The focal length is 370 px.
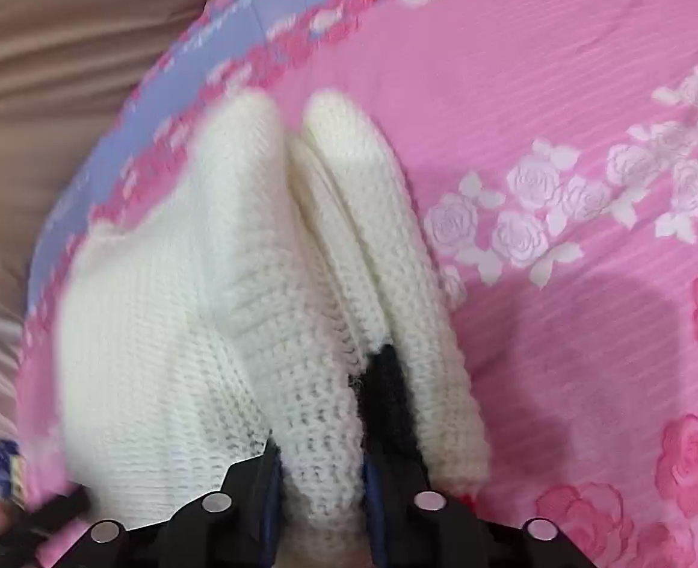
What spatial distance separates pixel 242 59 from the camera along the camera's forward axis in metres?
0.329

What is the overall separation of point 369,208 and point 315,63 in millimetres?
184

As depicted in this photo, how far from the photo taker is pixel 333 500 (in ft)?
0.282

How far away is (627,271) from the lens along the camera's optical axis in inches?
4.08

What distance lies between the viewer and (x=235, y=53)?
0.342 meters

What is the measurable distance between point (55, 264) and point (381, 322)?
692mm

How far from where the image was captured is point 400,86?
19.1 centimetres

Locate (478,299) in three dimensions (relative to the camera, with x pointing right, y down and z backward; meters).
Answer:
(0.048, 0.005, -0.130)

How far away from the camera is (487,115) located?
154 mm

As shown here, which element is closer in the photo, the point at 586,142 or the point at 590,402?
the point at 590,402

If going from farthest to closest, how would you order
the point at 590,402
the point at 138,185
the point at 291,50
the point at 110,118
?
the point at 110,118
the point at 138,185
the point at 291,50
the point at 590,402

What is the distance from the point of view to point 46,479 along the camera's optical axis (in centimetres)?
34.5

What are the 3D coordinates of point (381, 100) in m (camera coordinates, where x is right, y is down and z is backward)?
(0.020, -0.106, -0.194)

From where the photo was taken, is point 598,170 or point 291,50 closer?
point 598,170

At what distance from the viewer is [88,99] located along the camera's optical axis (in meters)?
0.510

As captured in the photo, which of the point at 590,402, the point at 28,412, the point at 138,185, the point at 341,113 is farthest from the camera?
the point at 28,412

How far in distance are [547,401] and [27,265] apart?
46.34 inches

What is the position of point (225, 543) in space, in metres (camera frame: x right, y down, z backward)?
(-0.025, 0.053, -0.059)

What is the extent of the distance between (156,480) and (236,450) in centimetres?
4.8

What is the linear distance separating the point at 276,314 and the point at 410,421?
50 millimetres

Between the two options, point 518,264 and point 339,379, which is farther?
point 518,264

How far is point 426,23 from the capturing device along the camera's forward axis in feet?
0.664

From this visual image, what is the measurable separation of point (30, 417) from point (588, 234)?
782mm
